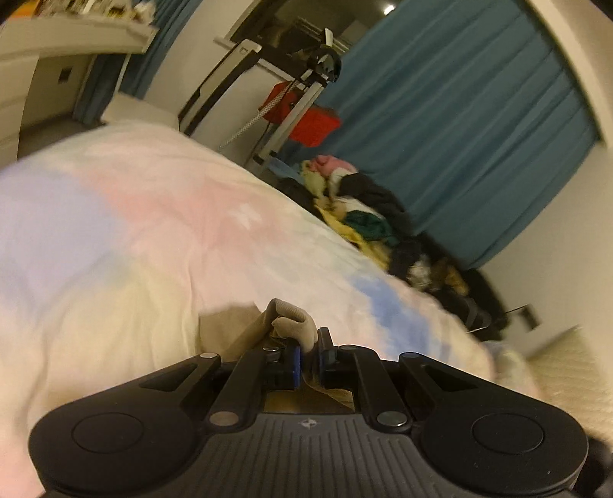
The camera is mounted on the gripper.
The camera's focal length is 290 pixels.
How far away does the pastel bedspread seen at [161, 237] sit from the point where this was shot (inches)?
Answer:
~14.8 inches
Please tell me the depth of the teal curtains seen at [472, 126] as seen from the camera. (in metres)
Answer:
~1.450 metres
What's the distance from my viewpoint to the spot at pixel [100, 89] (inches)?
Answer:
~49.6 inches
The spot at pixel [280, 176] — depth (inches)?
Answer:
~54.4 inches
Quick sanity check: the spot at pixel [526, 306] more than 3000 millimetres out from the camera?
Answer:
No
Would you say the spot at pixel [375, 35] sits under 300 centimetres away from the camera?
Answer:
Yes
